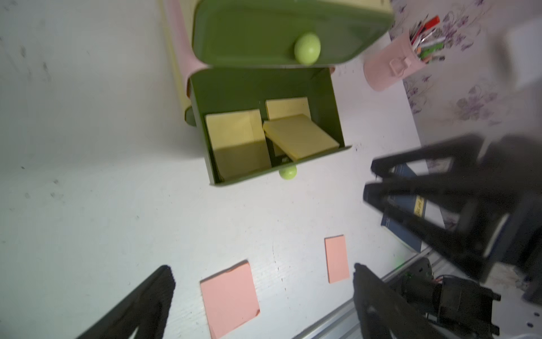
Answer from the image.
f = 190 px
**Scanning the gripper right-to-left across the camera view, does it line up with the pink note at pixel (228, 290) before or after crossing where it is now?**
after

**Measuring distance in pixels from the image's bottom edge, which of the pink note at pixel (228, 290) or the yellow sticky note at pixel (236, 132) is closer?**
the pink note

**Taking image rows numbered from the top, is the row of the yellow sticky note at pixel (236, 132) minus the row of the pink note at pixel (228, 290) negative or positive?**
negative

